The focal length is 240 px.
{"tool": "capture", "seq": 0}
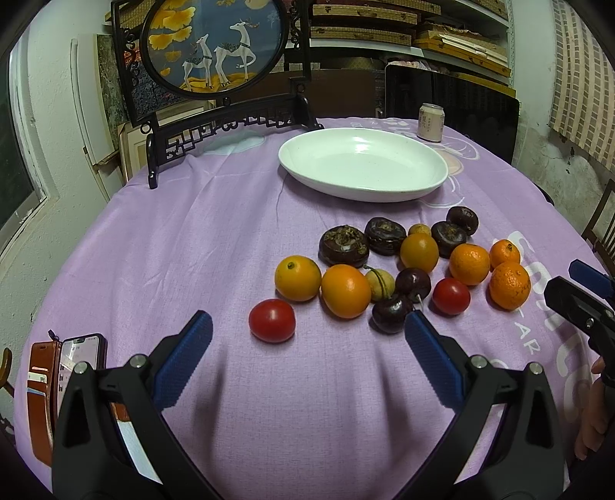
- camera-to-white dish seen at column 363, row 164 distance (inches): 14
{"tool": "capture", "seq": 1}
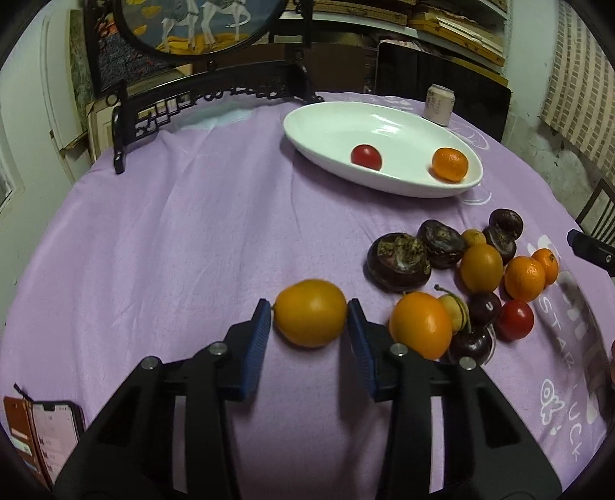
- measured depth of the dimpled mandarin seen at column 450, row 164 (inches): 9
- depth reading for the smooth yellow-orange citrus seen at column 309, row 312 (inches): 4
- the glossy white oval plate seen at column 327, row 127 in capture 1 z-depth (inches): 12
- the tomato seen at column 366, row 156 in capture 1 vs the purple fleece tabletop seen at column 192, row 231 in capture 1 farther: tomato
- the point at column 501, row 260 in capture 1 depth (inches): 5
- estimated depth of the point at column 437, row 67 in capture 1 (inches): 55
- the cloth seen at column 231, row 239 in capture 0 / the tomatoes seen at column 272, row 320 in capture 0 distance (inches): 5
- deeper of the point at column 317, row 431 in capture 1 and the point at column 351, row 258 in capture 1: point at column 351, row 258 in capture 1
